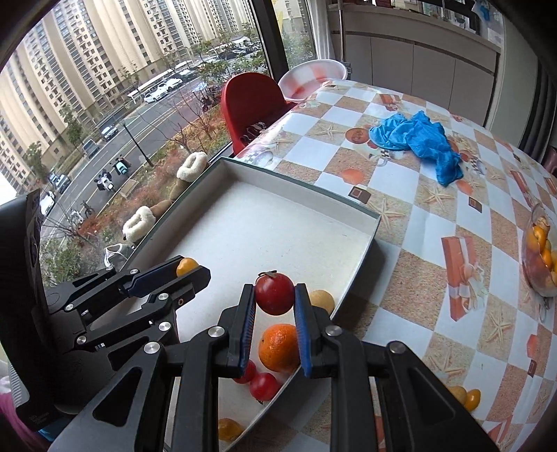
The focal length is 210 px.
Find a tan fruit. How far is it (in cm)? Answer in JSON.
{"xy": [320, 298], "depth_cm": 16.0}
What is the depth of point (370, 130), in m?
0.286
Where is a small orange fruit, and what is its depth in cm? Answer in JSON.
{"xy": [279, 355], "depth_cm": 13.1}
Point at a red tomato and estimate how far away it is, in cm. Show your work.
Position in the image: (273, 288)
Edge pixels: (273, 271), (276, 315)
Apparent size = sqrt((276 - 273)^2 + (315 - 271)^2) = 44 px
Physical size ≈ 2.5 cm
Distance = focal length * physical size / apparent size = 210 * 2.5 / 44 = 11.9 cm
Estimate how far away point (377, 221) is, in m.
0.175
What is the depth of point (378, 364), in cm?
6.1
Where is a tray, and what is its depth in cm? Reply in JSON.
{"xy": [244, 220], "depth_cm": 24.1}
